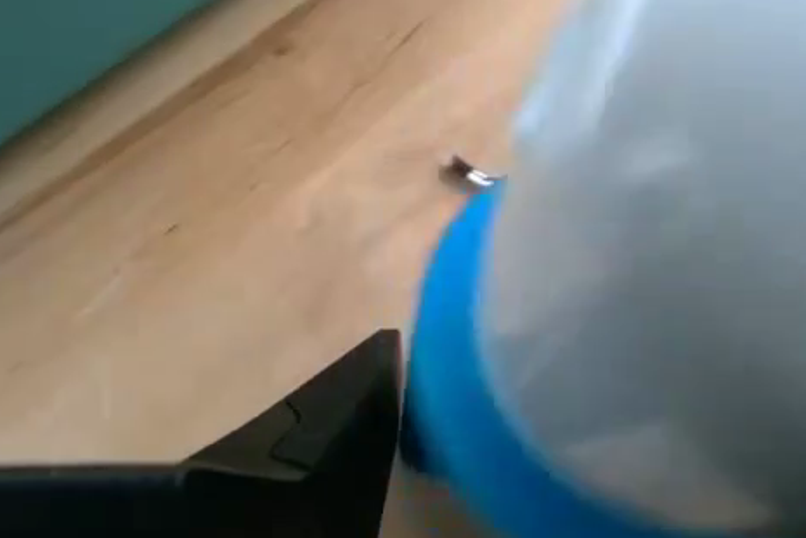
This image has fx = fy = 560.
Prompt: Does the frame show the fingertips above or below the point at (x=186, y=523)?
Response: The fingertips appear above the point at (x=186, y=523) in the frame.

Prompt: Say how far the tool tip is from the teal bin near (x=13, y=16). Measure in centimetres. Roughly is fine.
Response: Around 12 cm, I'd say.

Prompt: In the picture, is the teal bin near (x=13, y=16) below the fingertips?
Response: No.

